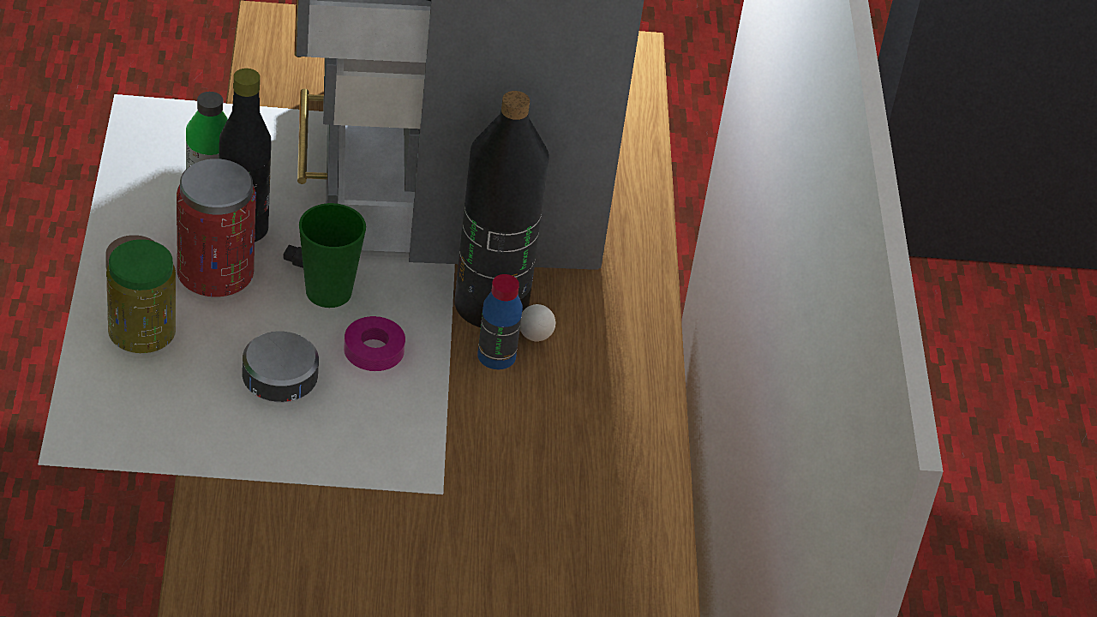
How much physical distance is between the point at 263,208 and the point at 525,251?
33.3 cm

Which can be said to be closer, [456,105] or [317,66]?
[456,105]

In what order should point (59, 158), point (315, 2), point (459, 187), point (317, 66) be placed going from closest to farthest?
point (315, 2)
point (459, 187)
point (317, 66)
point (59, 158)

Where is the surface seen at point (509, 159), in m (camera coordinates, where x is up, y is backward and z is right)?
(0.163, -2.754, -0.043)

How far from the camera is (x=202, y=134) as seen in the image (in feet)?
9.643

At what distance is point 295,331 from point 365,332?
82 mm

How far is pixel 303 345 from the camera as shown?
2.823 metres

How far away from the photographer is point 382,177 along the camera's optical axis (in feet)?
10.096

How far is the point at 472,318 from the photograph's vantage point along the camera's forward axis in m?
2.918

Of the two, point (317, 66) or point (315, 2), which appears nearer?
point (315, 2)

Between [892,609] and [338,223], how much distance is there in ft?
3.049

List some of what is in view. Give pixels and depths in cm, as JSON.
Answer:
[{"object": "jar", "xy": [215, 228], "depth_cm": 283.0}, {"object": "bottle", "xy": [501, 207], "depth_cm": 278.9}]

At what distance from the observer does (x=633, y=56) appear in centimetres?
278.8

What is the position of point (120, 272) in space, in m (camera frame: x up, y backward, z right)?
(0.039, -2.762, -0.470)

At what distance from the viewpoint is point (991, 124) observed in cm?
391.8

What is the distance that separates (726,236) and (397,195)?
51.4 cm

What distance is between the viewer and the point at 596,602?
264.8 cm

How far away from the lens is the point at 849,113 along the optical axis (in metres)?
2.543
